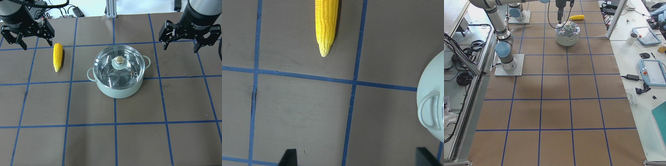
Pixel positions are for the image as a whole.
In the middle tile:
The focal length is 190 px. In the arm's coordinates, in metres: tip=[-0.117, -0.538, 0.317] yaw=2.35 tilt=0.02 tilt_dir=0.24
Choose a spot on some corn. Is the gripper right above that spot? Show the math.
Corn: pixel (326, 12)
Going straight down, the gripper lands at: (346, 90)
Error right in the picture ≈ -0.040 m
Error up in the picture ≈ 0.174 m
Picture right, in the arm's axes = (cos(yaw), sin(yaw)) = (cos(2.35), sin(2.35)) = (-0.703, 0.711)
Picture up, in the arm's axes = (-sin(yaw), cos(yaw)) = (-0.711, -0.703)
Move = error right × picture right + error up × picture up = -0.040 × (-0.703, 0.711) + 0.174 × (-0.711, -0.703) = (-0.096, -0.151) m
New position = tip + move = (-0.117, -0.538) + (-0.096, -0.151) = (-0.213, -0.689) m
Length of the move = √((-0.096)² + (-0.151)²) = 0.179 m
Lined up (within 0.02 m)? 0.179 ≥ 0.02, so no
